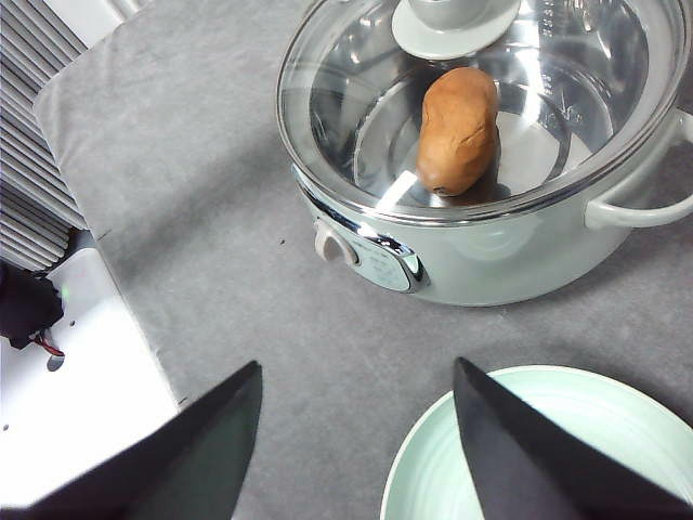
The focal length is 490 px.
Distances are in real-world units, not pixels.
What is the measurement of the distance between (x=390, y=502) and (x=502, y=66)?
33.2 centimetres

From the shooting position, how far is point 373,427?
0.35m

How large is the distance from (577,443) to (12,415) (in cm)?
52.4

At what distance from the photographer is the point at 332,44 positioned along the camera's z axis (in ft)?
1.20

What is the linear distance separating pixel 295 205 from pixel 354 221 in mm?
185

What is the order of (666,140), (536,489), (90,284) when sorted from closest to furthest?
(536,489) < (666,140) < (90,284)

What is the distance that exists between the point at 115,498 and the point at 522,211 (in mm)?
218

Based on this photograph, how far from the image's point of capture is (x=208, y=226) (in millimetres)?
484

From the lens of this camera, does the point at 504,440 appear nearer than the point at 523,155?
Yes

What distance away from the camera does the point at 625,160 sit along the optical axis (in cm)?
24.1

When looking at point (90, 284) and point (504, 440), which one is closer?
point (504, 440)

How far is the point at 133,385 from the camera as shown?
0.43m

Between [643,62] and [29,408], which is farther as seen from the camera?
[29,408]

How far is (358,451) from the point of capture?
34.8 centimetres

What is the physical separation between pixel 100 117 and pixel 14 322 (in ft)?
0.93

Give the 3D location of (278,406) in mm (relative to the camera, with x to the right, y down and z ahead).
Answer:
(-60, 115, 380)

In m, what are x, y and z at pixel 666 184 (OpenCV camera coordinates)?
(0.231, -0.055, 0.367)

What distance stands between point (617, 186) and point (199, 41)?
1.825 feet

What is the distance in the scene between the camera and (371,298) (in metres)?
0.40

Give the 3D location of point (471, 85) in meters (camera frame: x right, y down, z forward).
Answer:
(0.078, -0.117, 0.330)

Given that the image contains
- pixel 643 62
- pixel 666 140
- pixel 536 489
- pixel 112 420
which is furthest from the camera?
pixel 112 420

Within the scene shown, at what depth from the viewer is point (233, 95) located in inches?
22.09

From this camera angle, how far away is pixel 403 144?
0.41m
